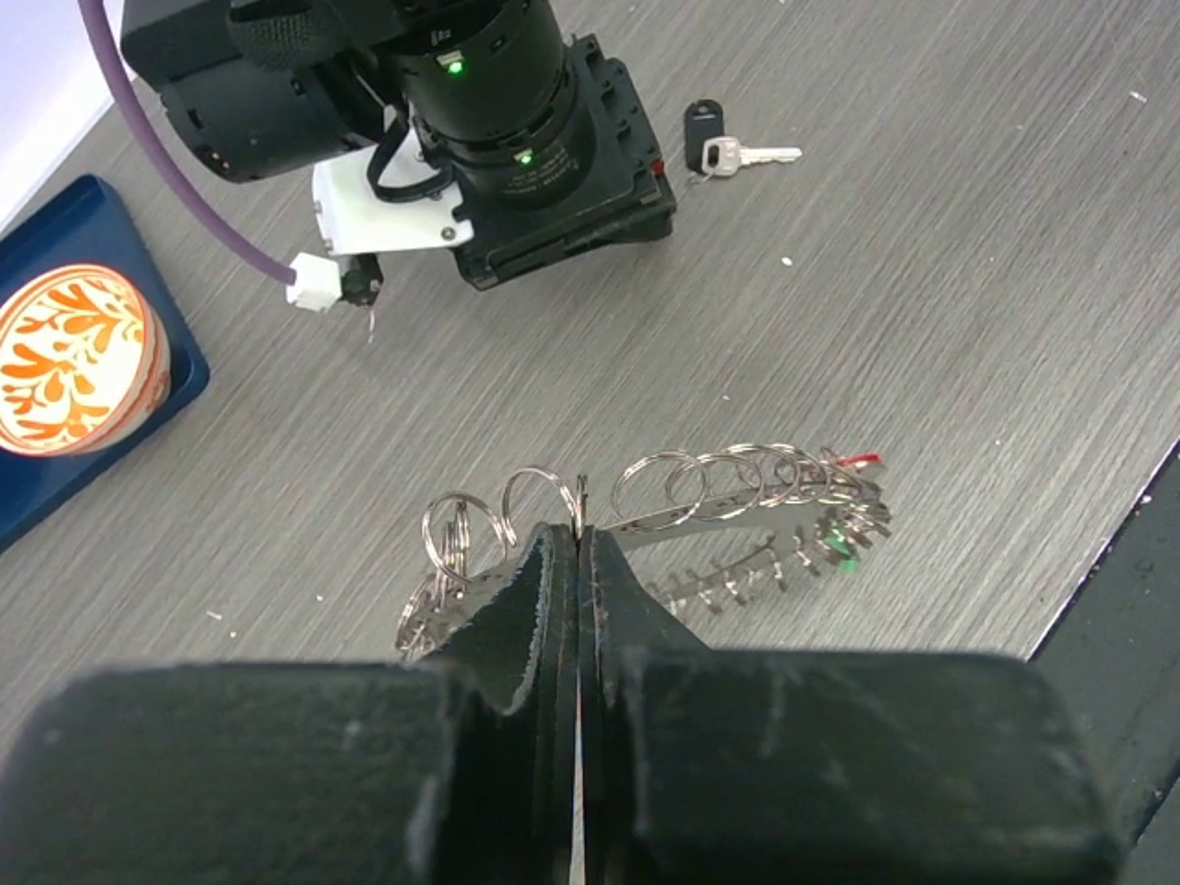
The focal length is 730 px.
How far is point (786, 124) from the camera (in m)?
0.393
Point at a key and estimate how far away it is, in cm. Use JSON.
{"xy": [723, 157], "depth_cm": 39.6}
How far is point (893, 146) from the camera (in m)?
0.374
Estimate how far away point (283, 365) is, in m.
0.433
